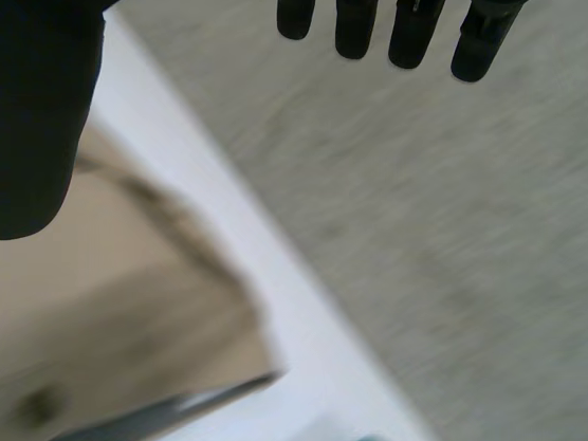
1. Estimate the camera's range to the point at 139,10. (in inches) Return JSON.
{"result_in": 28.7}
2. Is the point at 340,79 less than 10 inches out from the lens? Return JSON.
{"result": false}
3. Depth of the point at 278,308 from the viewer, in inches? Return JSON.
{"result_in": 21.0}
4. closer to camera: the point at 228,122 or the point at 478,317? Return JSON.
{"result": "point at 478,317"}
5. depth from camera for the point at 277,272
(in inches) Return JSON.
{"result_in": 23.5}
6. does the camera sit more than 10 inches from the point at 230,204
Return JSON.
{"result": true}
